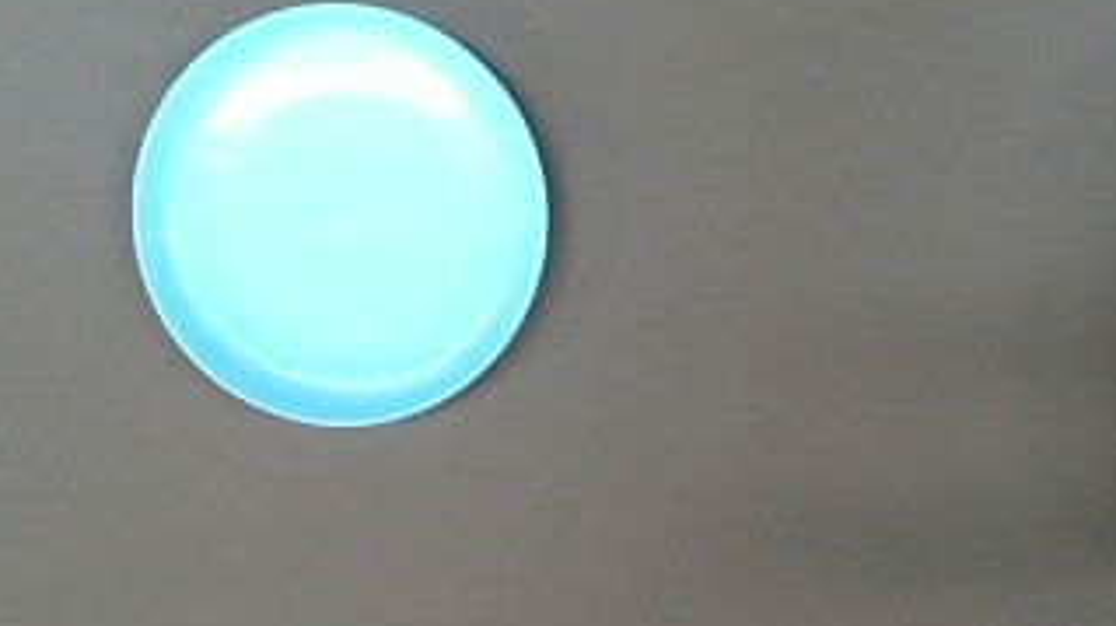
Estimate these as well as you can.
Prompt: If the light blue plate near [344, 218] slid sideways at a constant speed, which way, left or right, would get it out of the photo later?
Response: right

Prompt: Where should a highlight box go to cover the light blue plate near [344, 218], right or left?
Response: left

